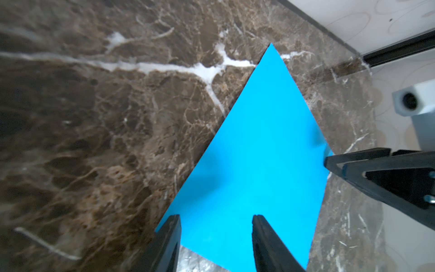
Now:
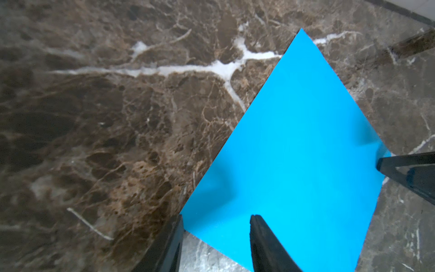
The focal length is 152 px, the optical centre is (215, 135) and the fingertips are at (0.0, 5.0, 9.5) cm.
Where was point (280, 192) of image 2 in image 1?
[255, 191]
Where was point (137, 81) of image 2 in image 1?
[113, 75]
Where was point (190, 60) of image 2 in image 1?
[172, 59]
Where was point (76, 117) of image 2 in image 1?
[31, 113]
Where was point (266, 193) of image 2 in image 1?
[243, 192]
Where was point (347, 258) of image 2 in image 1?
[303, 242]
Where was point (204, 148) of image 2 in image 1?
[186, 151]
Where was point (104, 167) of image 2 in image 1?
[69, 174]
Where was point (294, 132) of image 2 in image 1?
[266, 135]
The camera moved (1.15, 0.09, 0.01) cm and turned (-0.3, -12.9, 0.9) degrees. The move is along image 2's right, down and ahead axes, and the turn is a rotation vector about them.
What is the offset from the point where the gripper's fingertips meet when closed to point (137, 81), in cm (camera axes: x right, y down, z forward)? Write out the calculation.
In image 1: (113, 75)
Lens distortion: small
With the camera's turn undone = (113, 75) rotated by (0.3, 12.9, -0.9) degrees = (156, 82)
Shift in x = 156 - 137 = 19 px
Pixels from centre = 156 - 215 = -59 px
Depth = (focal length * move right - pixels from centre * move ahead) / shift = (152 * 1.15 - (-59) * 0.01) / 19 = (174.8 - (-0.59)) / 19 = 175.39 / 19 = 9.2 cm
Right of the camera: about -4.8 cm
Down from the camera: about -3.1 cm
From the fingertips = (right, down, depth) - fingertips = (-4.8, -3.1, 9.2) - (0.0, 5.0, 9.5) = (-4.8, -8.1, -0.3) cm
Between the fingers? no
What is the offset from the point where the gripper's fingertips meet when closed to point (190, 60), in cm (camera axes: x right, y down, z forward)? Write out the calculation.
In image 1: (172, 59)
Lens distortion: small
With the camera's turn undone = (172, 59) rotated by (0.3, 12.9, -0.9) degrees = (206, 61)
Shift in x = 206 - 190 = 16 px
Pixels from centre = 206 - 215 = -9 px
Depth = (focal length * move right - pixels from centre * move ahead) / shift = (152 * 1.15 - (-9) * 0.01) / 16 = (174.8 - (-0.09)) / 16 = 174.89 / 16 = 10.9 cm
Right of the camera: about -1.8 cm
Down from the camera: about -5.1 cm
From the fingertips = (right, down, depth) - fingertips = (-1.8, -5.1, 10.9) - (0.0, 5.0, 9.5) = (-1.8, -10.1, 1.4) cm
Between the fingers? no
